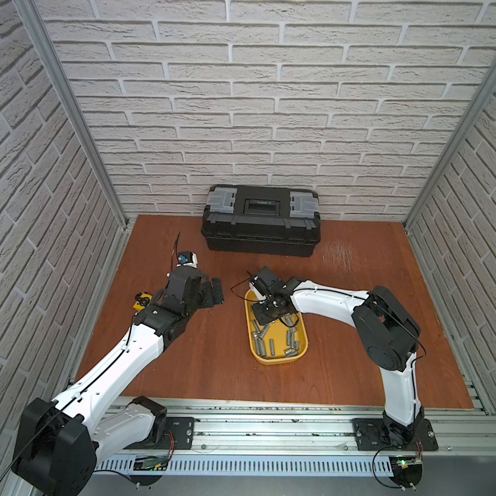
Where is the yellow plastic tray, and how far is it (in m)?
(272, 342), 0.905 m
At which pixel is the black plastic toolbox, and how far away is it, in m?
(242, 219), 1.005 m
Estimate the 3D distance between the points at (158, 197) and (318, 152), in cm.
63.1
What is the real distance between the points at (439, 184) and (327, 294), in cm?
77.2
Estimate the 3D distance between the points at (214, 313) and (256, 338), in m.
0.163
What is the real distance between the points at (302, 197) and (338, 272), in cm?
30.1
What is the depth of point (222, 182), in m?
1.121
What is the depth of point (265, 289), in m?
0.775
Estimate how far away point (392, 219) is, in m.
1.272
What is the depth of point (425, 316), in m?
0.973
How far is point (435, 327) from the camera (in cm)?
95.1
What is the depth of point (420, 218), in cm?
120.3
